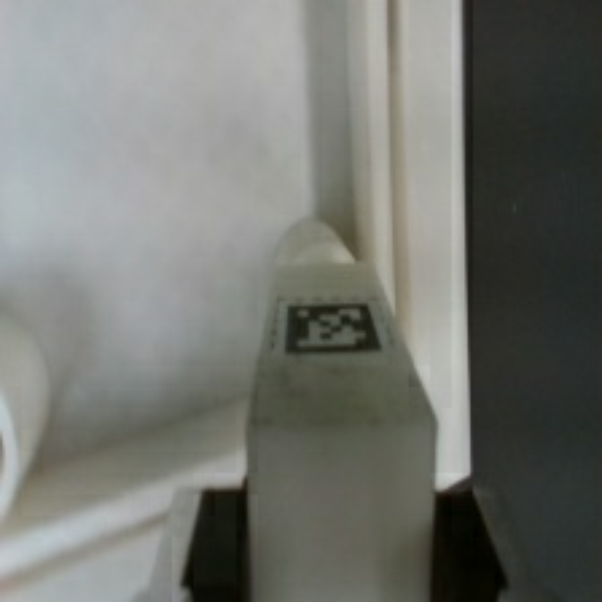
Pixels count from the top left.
Would you say point (x=323, y=189) or point (x=522, y=358) is farther from the camera? -> Point (x=522, y=358)
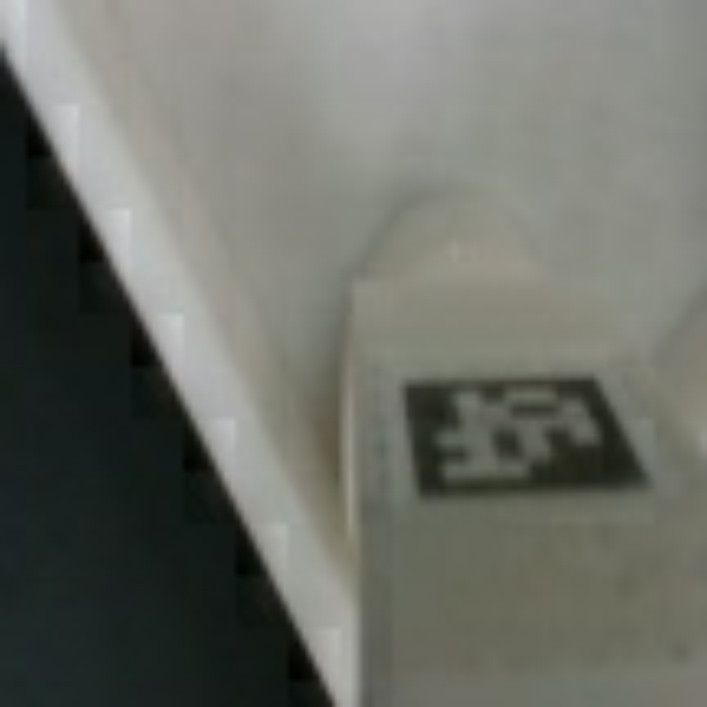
Would you say point (x=265, y=481) or point (x=225, y=134) is farther from the camera? -> Point (x=225, y=134)
